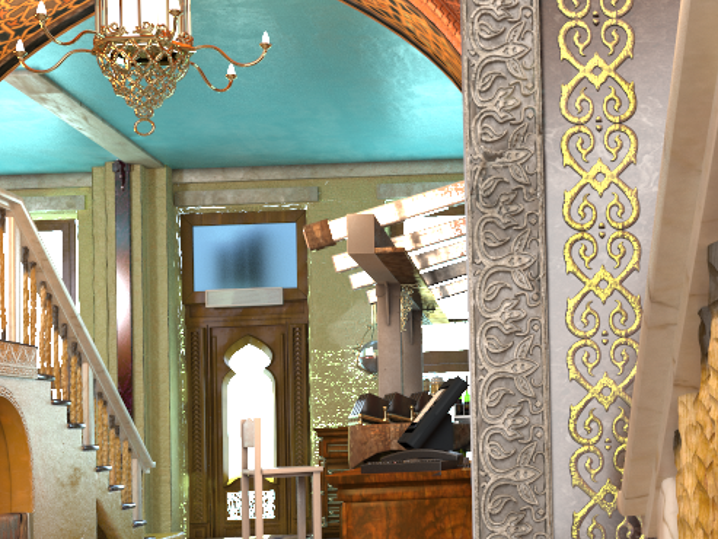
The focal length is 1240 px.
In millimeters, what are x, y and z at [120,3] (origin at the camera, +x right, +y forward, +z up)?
(-1149, 6440, 1272)

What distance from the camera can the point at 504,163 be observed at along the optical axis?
3.91 meters

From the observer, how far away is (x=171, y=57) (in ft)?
21.2

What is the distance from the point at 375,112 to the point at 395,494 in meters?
9.29

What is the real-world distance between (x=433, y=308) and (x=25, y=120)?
15.1 feet

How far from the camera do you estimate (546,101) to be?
4006mm

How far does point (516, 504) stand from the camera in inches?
148

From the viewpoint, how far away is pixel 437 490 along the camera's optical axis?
13.0 feet

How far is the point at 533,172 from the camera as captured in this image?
12.7ft

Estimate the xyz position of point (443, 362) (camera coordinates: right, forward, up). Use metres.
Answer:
(1.04, 15.02, -1.12)

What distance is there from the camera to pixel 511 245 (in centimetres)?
386

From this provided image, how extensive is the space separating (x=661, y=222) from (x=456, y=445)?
1043 cm

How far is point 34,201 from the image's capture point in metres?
15.7

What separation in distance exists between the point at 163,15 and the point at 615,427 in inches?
142

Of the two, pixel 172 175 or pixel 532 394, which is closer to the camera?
pixel 532 394

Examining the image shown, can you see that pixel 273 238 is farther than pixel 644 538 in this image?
Yes

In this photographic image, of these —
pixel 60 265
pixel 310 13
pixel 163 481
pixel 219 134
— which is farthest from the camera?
pixel 60 265

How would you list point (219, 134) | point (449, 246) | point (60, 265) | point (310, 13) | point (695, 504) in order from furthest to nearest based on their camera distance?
point (60, 265) → point (219, 134) → point (449, 246) → point (310, 13) → point (695, 504)

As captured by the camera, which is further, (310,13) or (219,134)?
(219,134)

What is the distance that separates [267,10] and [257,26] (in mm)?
395

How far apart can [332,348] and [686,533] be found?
1275cm

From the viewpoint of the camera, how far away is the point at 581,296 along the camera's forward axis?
12.8 feet

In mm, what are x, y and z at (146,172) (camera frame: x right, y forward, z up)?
(-2445, 15283, 1099)
